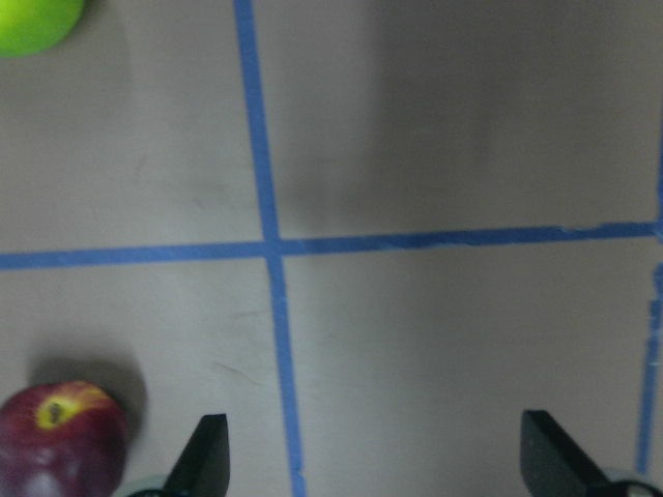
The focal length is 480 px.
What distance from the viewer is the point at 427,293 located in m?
0.266

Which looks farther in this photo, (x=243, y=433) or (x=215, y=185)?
(x=243, y=433)

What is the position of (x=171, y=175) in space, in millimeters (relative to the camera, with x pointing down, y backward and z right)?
(-40, -254, -86)

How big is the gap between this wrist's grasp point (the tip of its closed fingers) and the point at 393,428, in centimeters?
13.4

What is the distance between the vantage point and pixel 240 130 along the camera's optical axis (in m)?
0.249

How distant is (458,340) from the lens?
272mm

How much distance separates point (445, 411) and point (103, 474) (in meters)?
0.190

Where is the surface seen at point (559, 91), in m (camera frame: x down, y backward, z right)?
(-0.081, -0.243, 0.114)

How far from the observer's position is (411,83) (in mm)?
243

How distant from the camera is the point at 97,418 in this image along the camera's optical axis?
25.7 cm

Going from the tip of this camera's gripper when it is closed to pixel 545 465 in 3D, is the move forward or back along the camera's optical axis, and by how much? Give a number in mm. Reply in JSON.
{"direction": "back", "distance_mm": 32}

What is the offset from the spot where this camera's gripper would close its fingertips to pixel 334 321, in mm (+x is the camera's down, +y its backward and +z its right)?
(-17, -110, -13)

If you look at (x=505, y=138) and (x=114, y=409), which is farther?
(x=114, y=409)

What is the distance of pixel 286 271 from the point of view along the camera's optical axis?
10.41 inches

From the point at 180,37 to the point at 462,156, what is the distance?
155 mm

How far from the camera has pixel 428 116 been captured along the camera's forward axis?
24.6cm

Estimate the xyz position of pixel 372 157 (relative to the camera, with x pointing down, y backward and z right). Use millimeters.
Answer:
(-48, -251, 20)

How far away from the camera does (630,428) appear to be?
28.1cm

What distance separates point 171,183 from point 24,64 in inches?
3.65

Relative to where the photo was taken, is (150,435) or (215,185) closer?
(215,185)

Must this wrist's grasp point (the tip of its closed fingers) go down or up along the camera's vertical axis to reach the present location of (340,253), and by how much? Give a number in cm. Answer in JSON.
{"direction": "up", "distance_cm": 5.6}

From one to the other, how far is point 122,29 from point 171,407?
207 mm

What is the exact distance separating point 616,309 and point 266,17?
24.3 cm

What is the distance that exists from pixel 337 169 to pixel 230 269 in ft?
0.263

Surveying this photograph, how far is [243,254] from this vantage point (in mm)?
262
